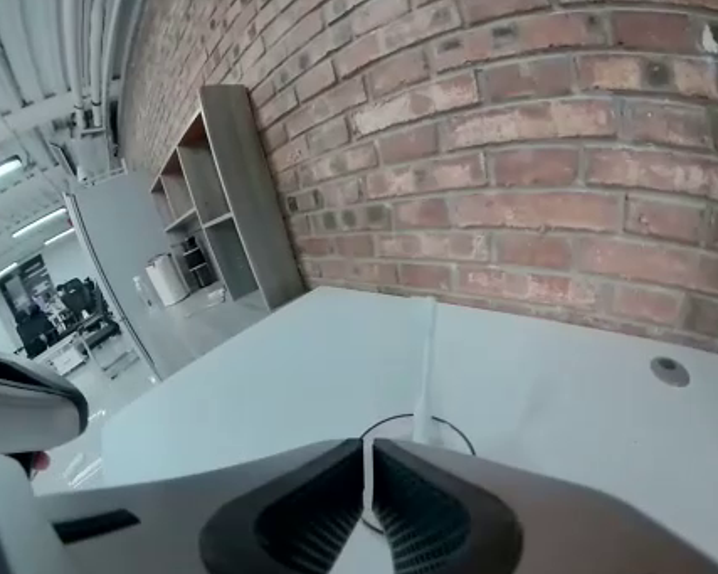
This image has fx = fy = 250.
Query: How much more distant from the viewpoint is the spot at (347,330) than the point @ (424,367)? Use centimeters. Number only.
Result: 12.9
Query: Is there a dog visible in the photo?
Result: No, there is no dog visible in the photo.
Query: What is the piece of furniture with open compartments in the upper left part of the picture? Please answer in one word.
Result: Shelf
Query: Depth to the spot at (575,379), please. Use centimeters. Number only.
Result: 23.7
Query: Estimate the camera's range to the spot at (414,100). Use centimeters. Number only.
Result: 34.5
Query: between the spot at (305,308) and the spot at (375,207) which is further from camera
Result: spot at (305,308)
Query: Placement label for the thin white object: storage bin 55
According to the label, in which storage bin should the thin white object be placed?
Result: Storage bin 55
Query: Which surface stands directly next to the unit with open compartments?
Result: The brick wall
